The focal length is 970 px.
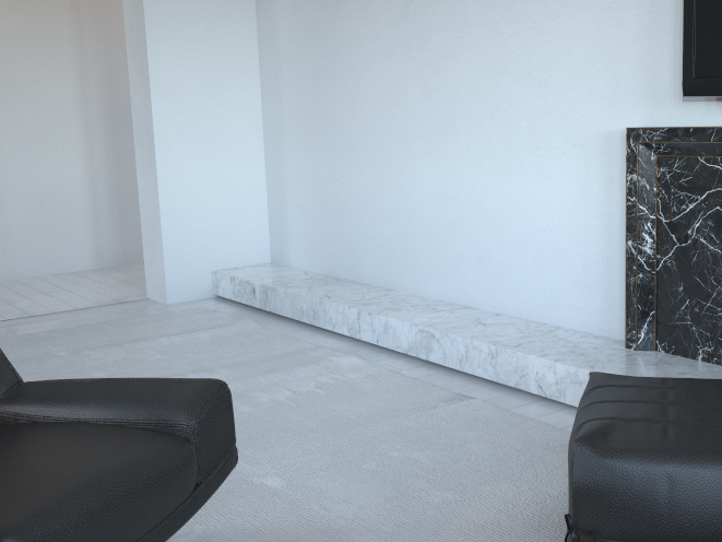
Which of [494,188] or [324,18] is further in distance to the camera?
[324,18]

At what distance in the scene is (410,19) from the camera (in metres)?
4.30

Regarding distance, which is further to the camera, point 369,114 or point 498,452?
point 369,114

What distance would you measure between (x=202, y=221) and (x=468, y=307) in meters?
1.88

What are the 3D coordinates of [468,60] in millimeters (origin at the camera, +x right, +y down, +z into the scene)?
(444, -872, 4016)

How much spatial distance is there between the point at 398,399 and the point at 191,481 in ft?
4.95

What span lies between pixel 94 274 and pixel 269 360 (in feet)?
9.39

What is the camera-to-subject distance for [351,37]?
4.71 meters

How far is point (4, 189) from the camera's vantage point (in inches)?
250

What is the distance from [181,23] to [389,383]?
103 inches

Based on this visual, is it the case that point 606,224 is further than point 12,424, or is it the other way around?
point 606,224

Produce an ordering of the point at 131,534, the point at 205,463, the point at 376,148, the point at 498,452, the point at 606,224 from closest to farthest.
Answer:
the point at 131,534 < the point at 205,463 < the point at 498,452 < the point at 606,224 < the point at 376,148

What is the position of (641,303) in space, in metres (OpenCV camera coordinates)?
(0.97, 0.11, 3.33)

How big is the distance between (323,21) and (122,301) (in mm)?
1953

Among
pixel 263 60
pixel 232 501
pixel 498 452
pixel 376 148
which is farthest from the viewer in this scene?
pixel 263 60

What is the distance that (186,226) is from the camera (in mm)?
5377

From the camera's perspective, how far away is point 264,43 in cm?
542

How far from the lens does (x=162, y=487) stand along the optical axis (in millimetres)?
1907

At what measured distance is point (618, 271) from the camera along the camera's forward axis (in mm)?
3480

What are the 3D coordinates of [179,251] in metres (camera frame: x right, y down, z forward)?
(-1.01, -0.11, 5.37)

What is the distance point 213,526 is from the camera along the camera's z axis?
2.42 meters

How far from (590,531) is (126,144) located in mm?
5513

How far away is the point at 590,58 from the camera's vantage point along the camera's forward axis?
3465mm
